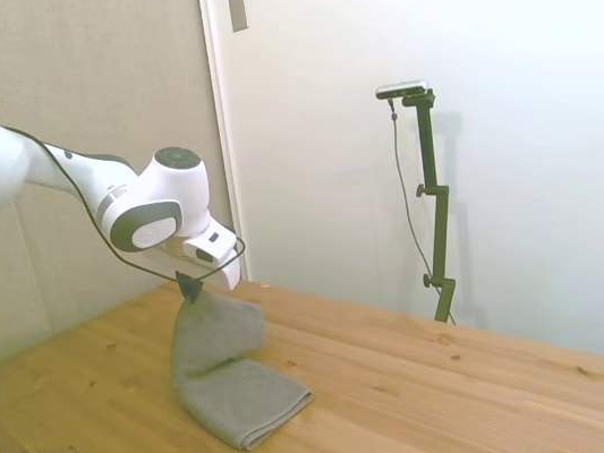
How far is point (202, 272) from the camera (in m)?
0.793
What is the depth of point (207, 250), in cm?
72.7
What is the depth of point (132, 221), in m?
0.621
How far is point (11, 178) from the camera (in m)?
0.481
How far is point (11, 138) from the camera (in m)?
0.493
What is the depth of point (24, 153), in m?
0.501
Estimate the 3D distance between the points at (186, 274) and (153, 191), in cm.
24.2
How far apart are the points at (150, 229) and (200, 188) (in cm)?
9.8
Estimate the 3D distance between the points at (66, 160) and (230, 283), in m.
0.329
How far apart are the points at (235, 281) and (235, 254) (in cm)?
5.1
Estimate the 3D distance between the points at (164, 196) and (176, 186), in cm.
2.2
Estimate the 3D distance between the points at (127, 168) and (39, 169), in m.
0.134
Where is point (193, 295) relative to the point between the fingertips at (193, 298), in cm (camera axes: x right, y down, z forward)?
0.5, -1.2, -3.0
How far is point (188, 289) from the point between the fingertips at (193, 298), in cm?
3.9
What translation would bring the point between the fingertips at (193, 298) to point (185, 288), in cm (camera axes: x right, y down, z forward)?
-1.1, -2.5, -3.2
